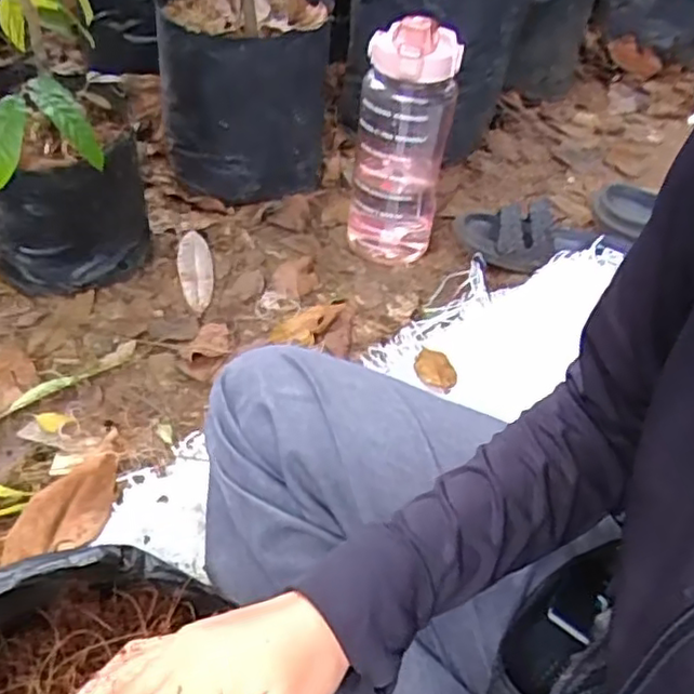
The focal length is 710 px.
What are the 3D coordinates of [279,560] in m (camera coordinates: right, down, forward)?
(-0.049, 0.154, 0.510)

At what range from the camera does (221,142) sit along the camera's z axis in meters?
0.937

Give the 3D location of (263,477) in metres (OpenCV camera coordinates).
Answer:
(-0.061, 0.095, 0.517)

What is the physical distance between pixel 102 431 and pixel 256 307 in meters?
0.258

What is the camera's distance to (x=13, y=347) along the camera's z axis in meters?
0.767

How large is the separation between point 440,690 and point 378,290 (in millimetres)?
529

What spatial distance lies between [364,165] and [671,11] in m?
1.076

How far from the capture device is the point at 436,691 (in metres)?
0.468

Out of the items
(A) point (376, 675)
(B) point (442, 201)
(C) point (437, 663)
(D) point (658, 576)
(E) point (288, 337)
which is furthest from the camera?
(B) point (442, 201)

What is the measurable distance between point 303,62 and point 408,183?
0.209 meters

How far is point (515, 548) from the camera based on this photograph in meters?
0.394

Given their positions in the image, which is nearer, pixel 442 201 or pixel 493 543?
pixel 493 543

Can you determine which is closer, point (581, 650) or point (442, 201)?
point (581, 650)

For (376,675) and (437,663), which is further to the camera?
(437,663)

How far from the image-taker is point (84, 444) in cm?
67.2

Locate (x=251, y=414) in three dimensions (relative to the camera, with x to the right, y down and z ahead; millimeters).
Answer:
(-72, 51, 532)

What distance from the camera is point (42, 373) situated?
747 millimetres

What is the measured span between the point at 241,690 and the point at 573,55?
4.695ft

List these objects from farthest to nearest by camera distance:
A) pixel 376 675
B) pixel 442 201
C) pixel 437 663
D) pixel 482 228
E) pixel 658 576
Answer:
pixel 442 201 → pixel 482 228 → pixel 437 663 → pixel 376 675 → pixel 658 576

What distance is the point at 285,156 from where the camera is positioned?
99.1 cm

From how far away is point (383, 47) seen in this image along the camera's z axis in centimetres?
83.3

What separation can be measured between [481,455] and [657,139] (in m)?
1.174

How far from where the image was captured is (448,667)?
476 millimetres
